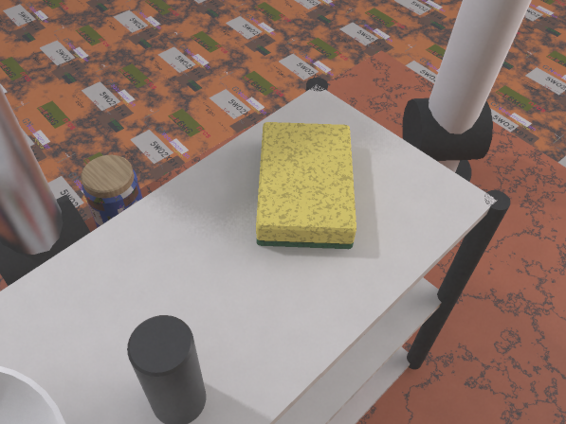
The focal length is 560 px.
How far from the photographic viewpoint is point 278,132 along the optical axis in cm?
46.5

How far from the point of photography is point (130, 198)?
748 millimetres

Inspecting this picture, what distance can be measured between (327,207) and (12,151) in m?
0.327

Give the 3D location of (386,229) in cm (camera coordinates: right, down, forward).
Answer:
(8.0, 1.4, 43.7)

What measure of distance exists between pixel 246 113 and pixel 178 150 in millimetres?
314

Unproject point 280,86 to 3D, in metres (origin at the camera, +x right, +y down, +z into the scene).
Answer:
(-0.012, -0.501, 2.252)

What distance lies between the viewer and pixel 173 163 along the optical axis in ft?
6.499

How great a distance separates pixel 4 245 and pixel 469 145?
603 millimetres

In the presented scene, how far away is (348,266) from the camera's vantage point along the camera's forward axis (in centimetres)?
41.5

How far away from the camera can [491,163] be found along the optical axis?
92.7 cm

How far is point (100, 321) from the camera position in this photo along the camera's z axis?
382mm

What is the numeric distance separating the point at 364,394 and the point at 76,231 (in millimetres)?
389

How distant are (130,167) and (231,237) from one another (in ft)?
1.199

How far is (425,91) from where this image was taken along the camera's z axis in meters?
1.035

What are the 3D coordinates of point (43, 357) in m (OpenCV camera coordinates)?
(-0.157, 0.095, 0.365)

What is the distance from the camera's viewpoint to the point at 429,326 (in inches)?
24.34

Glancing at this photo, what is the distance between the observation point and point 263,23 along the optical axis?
251.7 centimetres
